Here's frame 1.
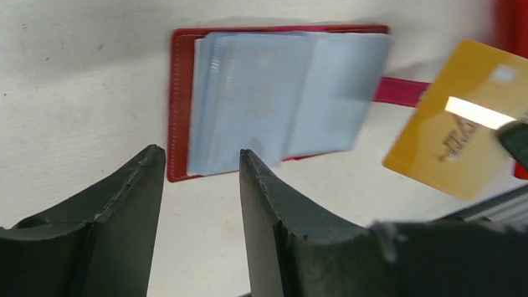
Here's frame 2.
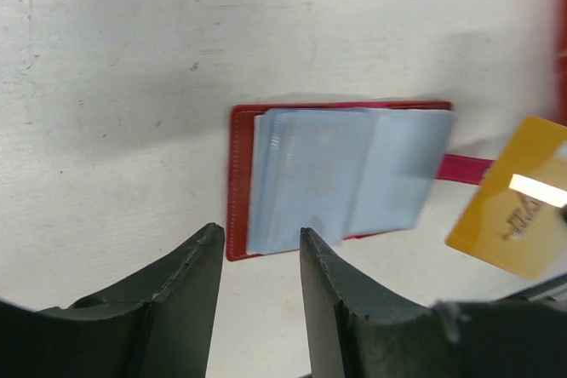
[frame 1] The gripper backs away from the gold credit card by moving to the left.
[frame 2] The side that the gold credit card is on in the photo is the right.
